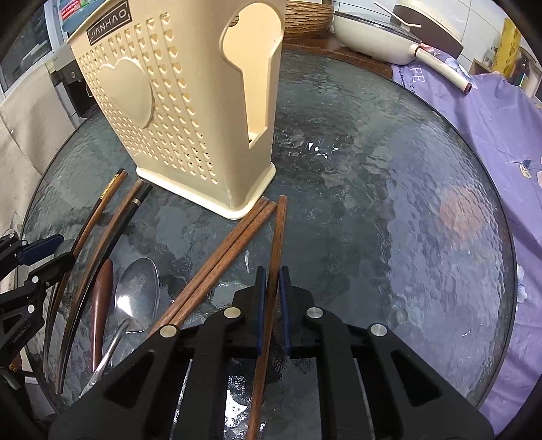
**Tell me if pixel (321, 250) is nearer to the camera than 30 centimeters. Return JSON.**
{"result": true}

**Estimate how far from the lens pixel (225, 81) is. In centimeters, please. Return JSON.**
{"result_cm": 6.5}

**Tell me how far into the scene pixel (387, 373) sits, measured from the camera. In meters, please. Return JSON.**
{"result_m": 0.041}

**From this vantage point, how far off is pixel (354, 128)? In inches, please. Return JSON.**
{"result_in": 8.5}

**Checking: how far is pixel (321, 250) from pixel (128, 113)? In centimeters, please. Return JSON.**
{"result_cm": 15.8}

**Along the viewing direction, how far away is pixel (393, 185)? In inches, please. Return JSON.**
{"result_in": 6.8}

